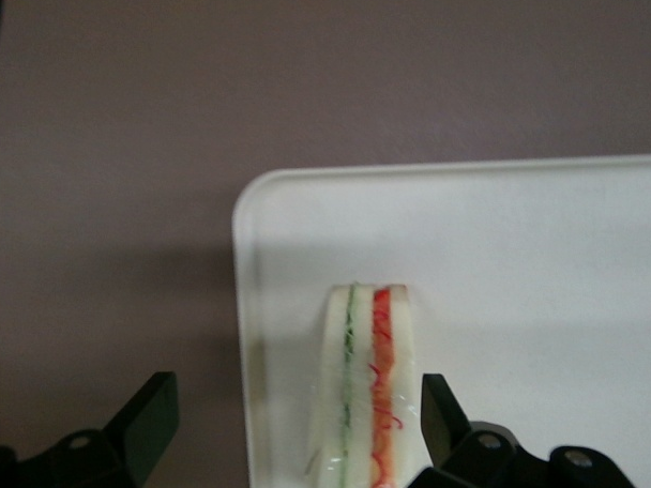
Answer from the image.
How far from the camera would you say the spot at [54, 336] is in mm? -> Roughly 288 mm
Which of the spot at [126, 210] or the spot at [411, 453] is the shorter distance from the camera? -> The spot at [411, 453]
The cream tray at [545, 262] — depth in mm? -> Roughly 262 mm
